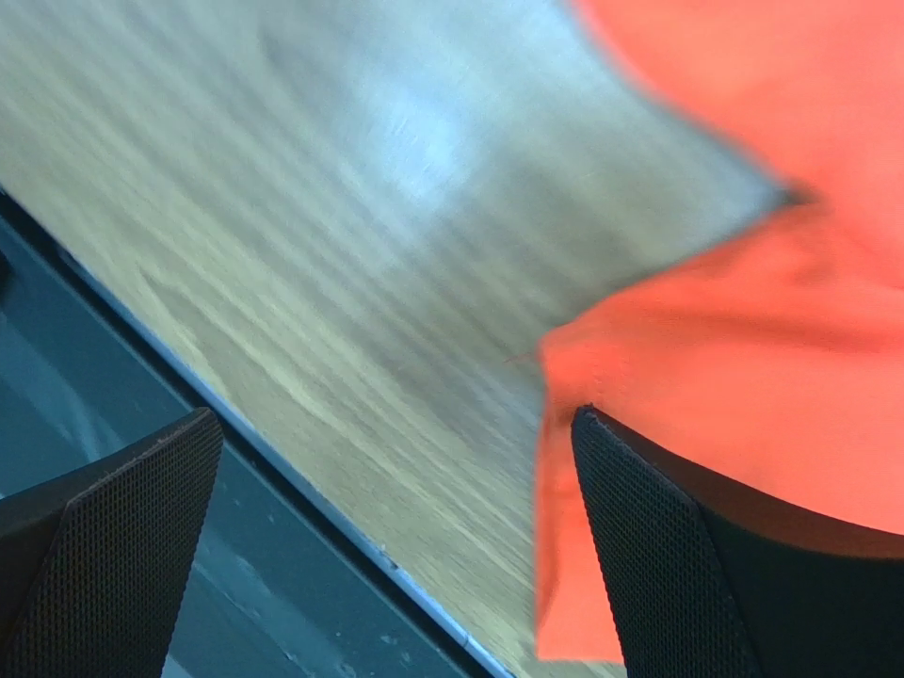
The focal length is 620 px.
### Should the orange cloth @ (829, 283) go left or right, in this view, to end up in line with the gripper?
left

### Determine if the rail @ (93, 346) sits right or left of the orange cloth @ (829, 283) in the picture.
left

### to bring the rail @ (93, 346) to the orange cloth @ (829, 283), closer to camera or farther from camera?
closer

